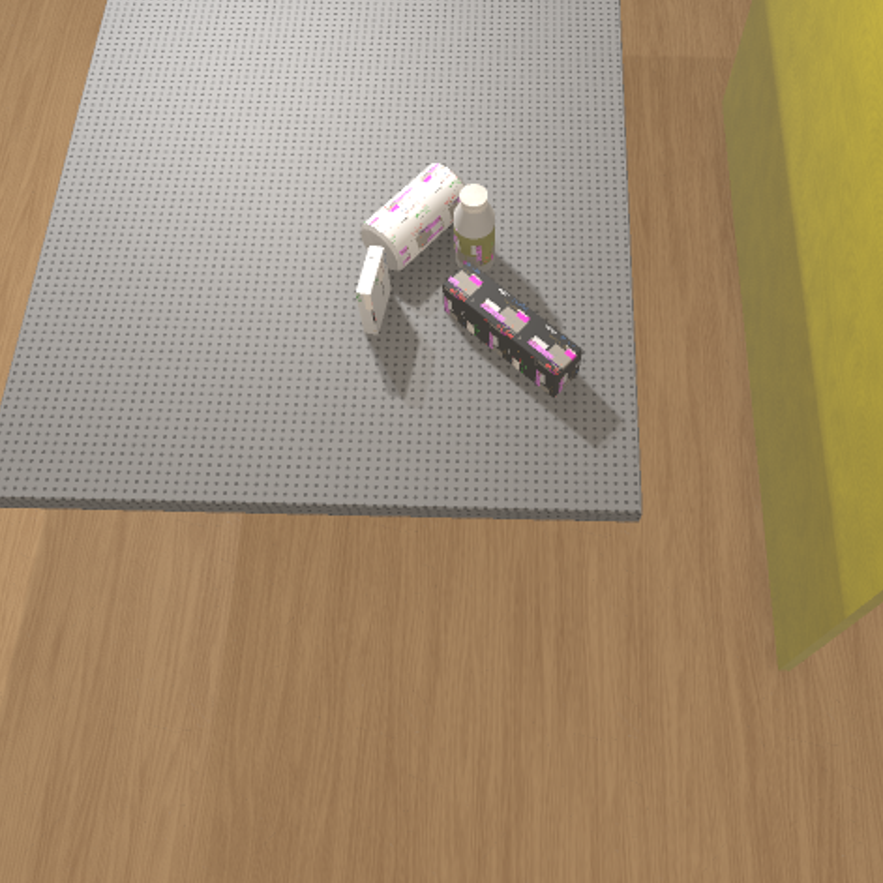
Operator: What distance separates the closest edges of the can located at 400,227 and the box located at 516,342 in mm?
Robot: 62 mm.
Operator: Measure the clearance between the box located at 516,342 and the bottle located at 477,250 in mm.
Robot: 20 mm.
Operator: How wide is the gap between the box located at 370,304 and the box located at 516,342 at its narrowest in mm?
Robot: 66 mm.
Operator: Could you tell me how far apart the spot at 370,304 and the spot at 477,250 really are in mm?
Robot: 140 mm.
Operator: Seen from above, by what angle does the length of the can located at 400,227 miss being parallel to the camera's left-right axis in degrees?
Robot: 48°.
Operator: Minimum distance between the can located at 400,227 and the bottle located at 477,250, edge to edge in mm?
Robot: 17 mm.
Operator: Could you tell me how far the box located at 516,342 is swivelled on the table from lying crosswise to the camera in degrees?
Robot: 44°.
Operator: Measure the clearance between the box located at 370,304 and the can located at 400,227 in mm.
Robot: 16 mm.
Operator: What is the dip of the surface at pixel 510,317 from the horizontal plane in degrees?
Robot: 0°.
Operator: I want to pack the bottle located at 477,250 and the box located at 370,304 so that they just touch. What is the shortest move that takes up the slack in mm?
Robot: 83 mm.
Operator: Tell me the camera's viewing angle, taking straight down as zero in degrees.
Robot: 25°.
